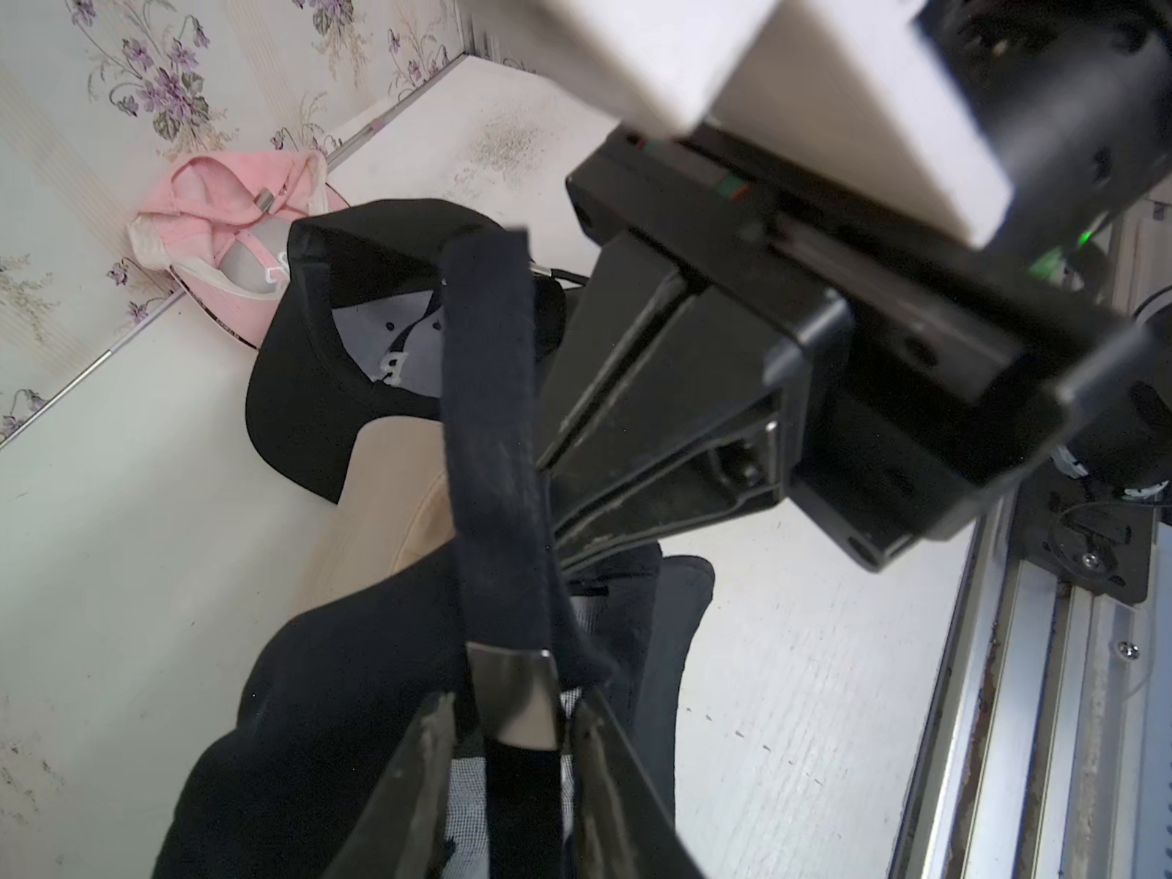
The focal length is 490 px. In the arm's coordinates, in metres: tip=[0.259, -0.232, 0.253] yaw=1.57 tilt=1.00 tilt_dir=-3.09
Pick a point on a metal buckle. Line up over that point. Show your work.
Metal buckle: at (512, 697)
Spot straight below the gripper: (513, 712)
Error right in the image ≈ 0.001 m
Error up in the image ≈ 0.001 m
Image right, in the arm's axes = (cos(yaw), sin(yaw)) = (cos(1.57), sin(1.57)) = (0.001, 1.000)
Image up, in the arm's axes = (-sin(yaw), cos(yaw)) = (-1.000, 0.001)
Move = error right × image right + error up × image up = 0.001 × (0.001, 1.000) + 0.001 × (-1.000, 0.001) = (-0.001, 0.001) m
Goal = tip + move = (0.259, -0.232) + (-0.001, 0.001) = (0.258, -0.231) m
Length of the move = √((-0.001)² + 0.001²) = 0.001 m
Lined up before the move (within 0.02 m)? 0.001 < 0.02, so yes
